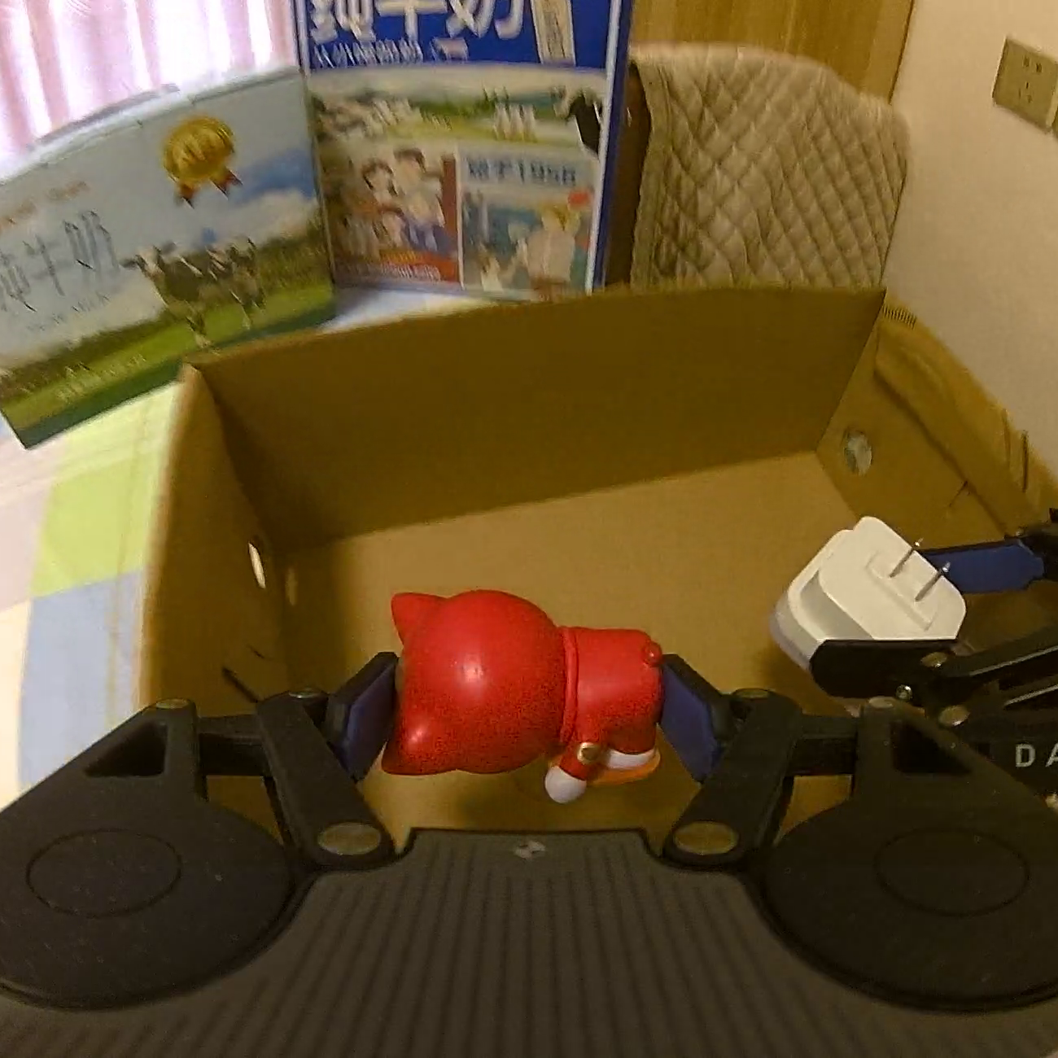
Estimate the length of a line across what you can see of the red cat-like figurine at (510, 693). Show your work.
Real size ≈ 6.1 cm
Edge pixels: (397, 674), (657, 719)
Apparent size = √((657 − 397)² + (719 − 674)²) = 264 px
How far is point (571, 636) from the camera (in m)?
0.143
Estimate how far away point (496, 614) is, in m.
0.134
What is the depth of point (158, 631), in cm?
13.9
